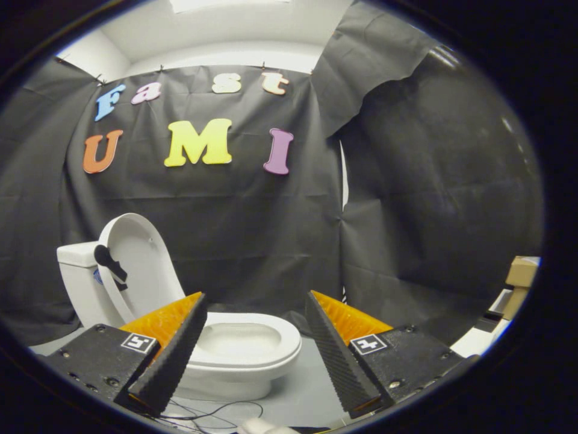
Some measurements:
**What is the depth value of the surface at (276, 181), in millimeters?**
1122mm.

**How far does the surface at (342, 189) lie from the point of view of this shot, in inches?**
41.2in.

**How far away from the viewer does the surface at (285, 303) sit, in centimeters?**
114.3cm.

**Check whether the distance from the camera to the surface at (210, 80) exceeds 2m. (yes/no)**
No.

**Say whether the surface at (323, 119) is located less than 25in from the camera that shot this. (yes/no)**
No.

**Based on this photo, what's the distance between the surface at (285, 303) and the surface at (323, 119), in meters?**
1.360m.

